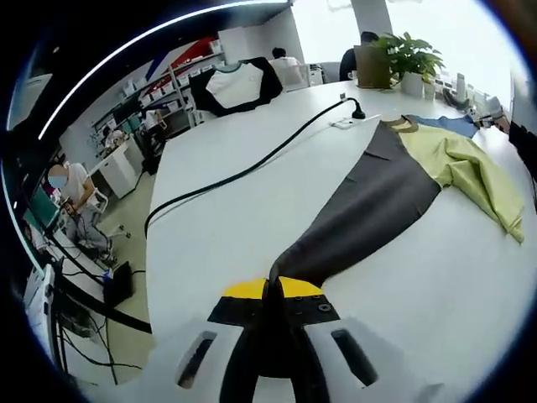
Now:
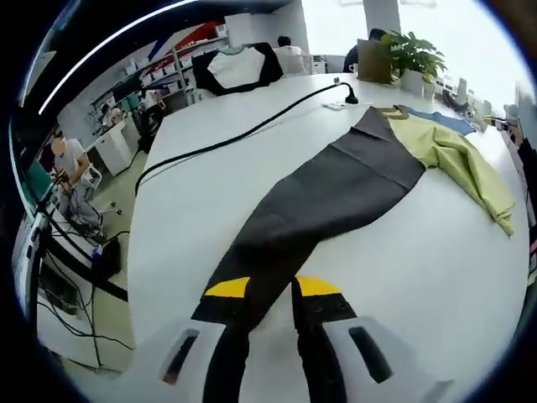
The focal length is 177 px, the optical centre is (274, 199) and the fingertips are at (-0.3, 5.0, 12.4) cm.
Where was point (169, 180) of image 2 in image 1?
[179, 223]
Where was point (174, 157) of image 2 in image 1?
[180, 195]
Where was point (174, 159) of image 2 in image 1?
[181, 197]
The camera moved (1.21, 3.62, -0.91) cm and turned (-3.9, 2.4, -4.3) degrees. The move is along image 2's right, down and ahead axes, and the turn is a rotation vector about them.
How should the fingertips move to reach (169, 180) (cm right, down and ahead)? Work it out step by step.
In image 1: (179, 223)
Lens distortion: too large to triangulate
Estimated depth ≈ 24.7 cm
Right of the camera ≈ -16.7 cm
Down from the camera ≈ -3.0 cm
Offset = (right, down, depth) - fingertips = (-16.7, -3.0, 24.7) - (-0.3, 5.0, 12.4) = (-16.4, -8.0, 12.3) cm
Between the fingers? no
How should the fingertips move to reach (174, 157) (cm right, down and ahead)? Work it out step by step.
In image 1: (180, 195)
Lens distortion: too large to triangulate
Estimated depth ≈ 27.9 cm
Right of the camera ≈ -18.2 cm
Down from the camera ≈ -7.7 cm
Offset = (right, down, depth) - fingertips = (-18.2, -7.7, 27.9) - (-0.3, 5.0, 12.4) = (-17.9, -12.7, 15.5) cm
Between the fingers? no
